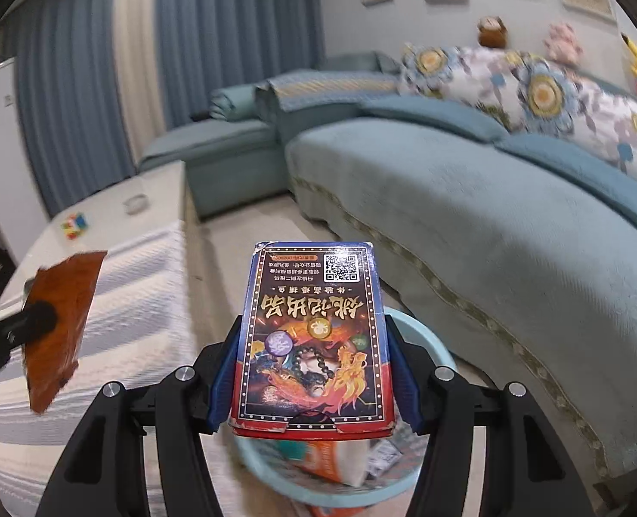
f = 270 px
spatial distance point (380, 466) to point (381, 78) (m)	1.506
nearer item, point (360, 189) vs point (340, 81)	point (360, 189)
camera range to point (380, 466) (m)	0.277
point (330, 51) z distance from camera (m)	1.873
